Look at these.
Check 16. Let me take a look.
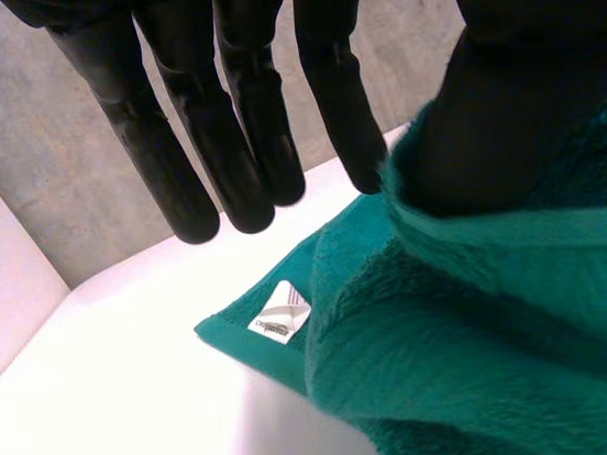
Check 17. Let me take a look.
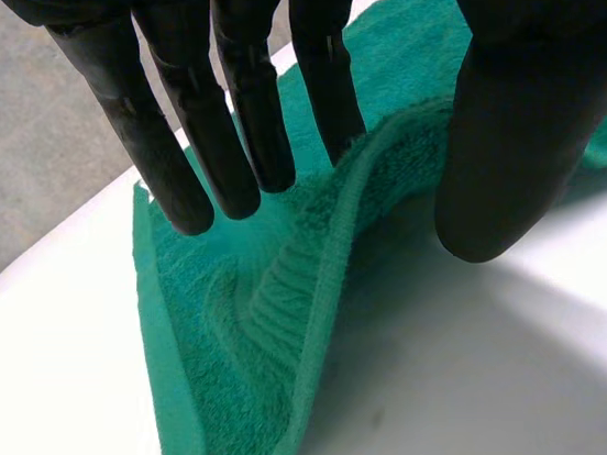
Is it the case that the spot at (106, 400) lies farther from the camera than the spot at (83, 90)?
No.
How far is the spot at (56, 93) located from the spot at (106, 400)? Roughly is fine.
Approximately 50cm.
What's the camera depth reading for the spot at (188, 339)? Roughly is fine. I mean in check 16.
Approximately 34cm.
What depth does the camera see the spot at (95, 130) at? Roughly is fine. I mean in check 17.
Approximately 61cm.
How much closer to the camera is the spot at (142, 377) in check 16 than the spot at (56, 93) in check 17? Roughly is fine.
27cm.
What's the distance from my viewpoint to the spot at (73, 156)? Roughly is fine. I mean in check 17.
Approximately 61cm.
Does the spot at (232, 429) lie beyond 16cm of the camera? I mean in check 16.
Yes.
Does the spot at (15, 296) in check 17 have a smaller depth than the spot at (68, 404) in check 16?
No.
